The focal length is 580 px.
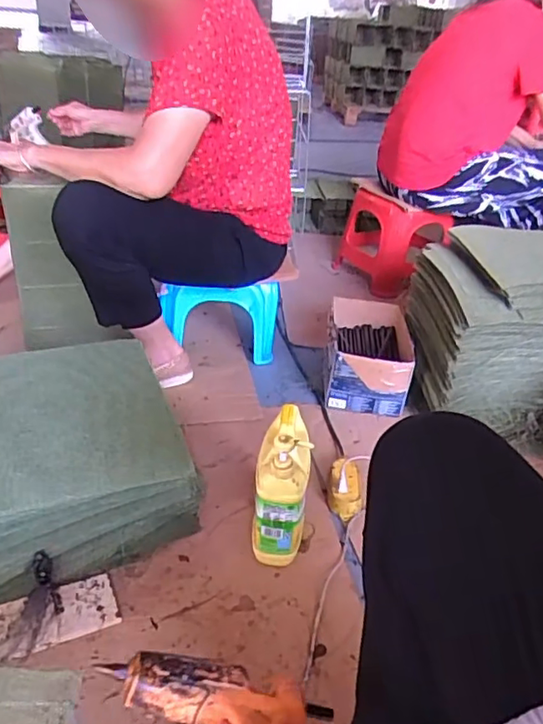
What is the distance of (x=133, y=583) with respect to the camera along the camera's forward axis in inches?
33.25

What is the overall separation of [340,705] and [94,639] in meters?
0.328

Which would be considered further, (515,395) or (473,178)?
(473,178)

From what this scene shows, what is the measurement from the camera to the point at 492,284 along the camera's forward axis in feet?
3.529

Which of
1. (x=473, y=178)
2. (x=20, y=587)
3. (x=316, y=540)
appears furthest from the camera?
(x=473, y=178)

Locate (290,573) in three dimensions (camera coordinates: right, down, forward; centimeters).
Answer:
(2.9, 32.4, 88.2)

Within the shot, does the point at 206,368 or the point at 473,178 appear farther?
the point at 473,178

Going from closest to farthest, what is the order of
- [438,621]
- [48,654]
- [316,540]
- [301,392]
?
1. [438,621]
2. [48,654]
3. [316,540]
4. [301,392]

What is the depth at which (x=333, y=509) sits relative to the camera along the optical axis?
39.04 inches

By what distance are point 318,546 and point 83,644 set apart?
0.370 m

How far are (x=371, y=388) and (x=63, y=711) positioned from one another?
34.44 inches

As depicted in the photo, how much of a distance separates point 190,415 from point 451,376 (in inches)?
20.70

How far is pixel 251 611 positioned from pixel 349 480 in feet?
0.997

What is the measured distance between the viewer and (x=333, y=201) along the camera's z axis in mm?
2255

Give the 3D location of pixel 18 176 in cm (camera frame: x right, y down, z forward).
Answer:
(-46.5, -34.1, 106.2)

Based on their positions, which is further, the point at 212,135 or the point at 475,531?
the point at 212,135

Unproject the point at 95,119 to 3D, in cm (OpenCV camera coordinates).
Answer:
(-41.9, -57.7, 137.7)

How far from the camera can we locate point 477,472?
1.526 ft

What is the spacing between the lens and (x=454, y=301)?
1.087m

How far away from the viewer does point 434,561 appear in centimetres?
44.9

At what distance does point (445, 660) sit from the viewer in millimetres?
428

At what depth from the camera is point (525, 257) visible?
43.50 inches

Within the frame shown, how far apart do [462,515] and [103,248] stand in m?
0.719
